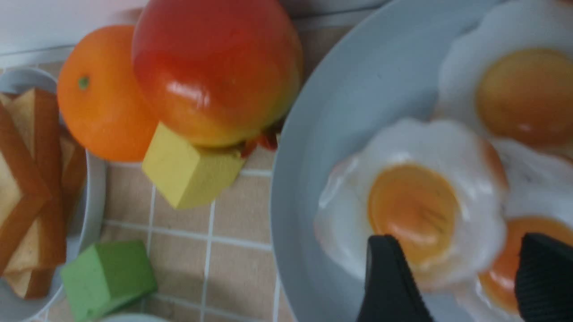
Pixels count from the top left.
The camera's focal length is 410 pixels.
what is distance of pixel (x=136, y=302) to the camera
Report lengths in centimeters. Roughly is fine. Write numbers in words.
Twenty-six centimetres.
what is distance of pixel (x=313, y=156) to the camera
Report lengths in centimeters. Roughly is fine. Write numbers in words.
Twenty-one centimetres.
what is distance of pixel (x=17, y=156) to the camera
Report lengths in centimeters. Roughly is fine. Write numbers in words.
Twenty-seven centimetres.
